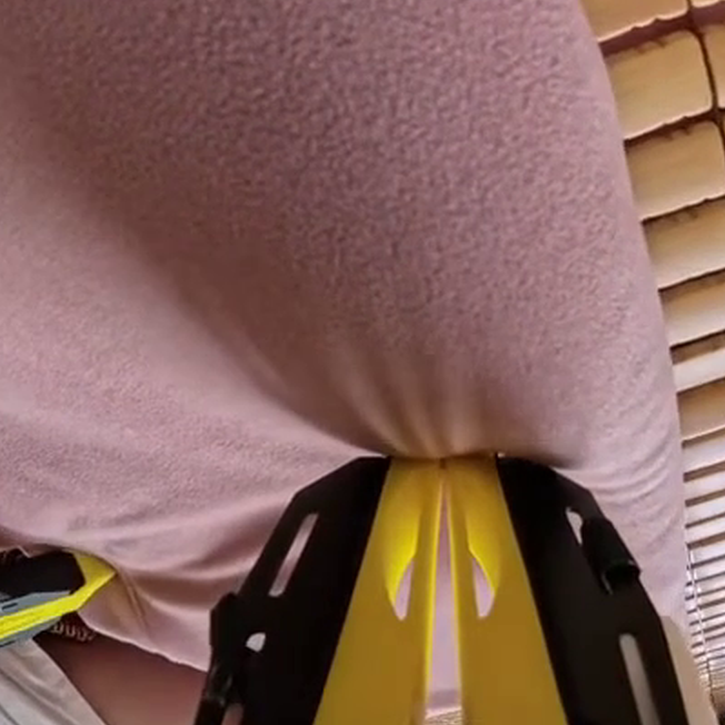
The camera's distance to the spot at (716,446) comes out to 21.2 centimeters.
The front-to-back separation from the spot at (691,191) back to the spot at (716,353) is 4.0 centimeters.
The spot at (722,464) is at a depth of 21.9 centimeters.
